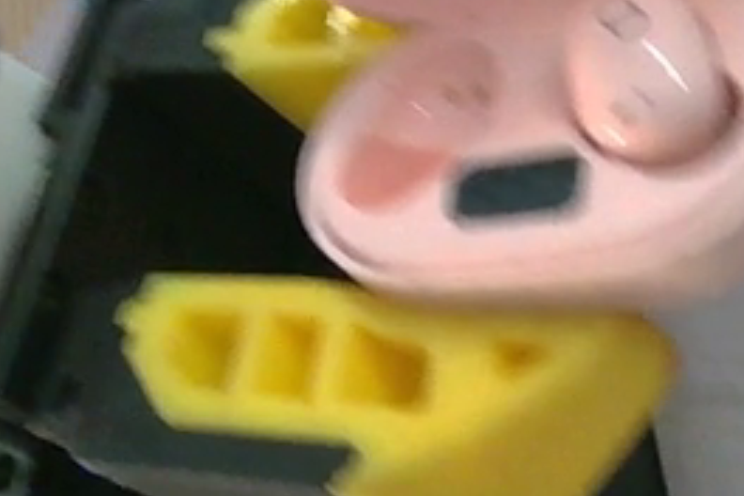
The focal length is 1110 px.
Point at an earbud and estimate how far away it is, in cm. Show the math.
Pixel: (643, 71)
Opposite edges: (573, 106), (712, 50)
Span in the image = √((712 − 573)² + (106 − 50)²) = 150 px
Real span ≈ 1.5 cm
Distance = focal length × real span / span in the image = 1110 × 1.5 / 150 = 11.1 cm
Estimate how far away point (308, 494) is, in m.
0.124
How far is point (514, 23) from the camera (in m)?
0.135
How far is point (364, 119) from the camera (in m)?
0.136
